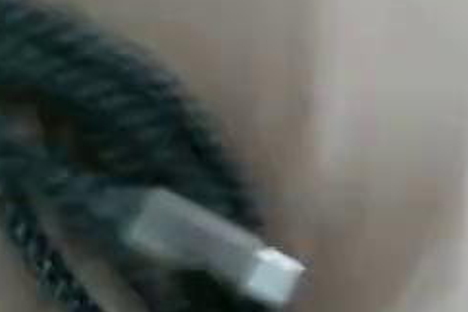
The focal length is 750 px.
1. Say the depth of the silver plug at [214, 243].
12 centimeters.
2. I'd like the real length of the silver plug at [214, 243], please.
3 centimeters.
